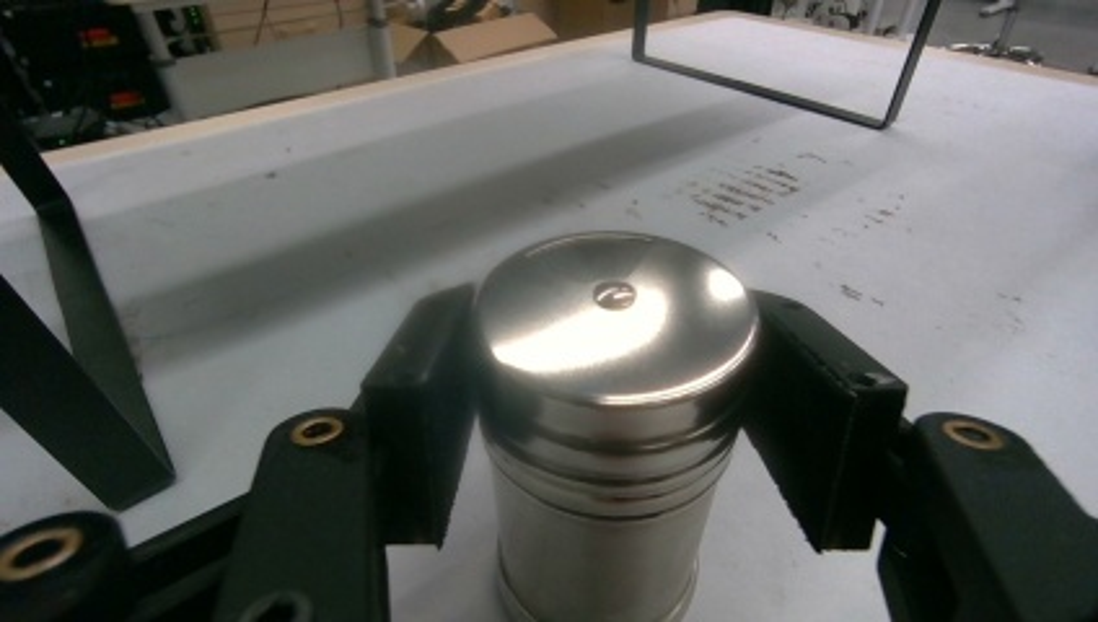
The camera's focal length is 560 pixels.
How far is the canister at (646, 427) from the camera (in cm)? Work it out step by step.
Real size ≈ 3.4 cm
Opposite edges: (482, 427), (736, 427)
Apparent size = 736 - 482 = 254 px
Depth = focal length × real size / apparent size = 560 × 3.4 / 254 = 7.5 cm
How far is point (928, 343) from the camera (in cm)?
19.1
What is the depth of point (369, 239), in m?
0.243
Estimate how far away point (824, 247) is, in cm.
23.8
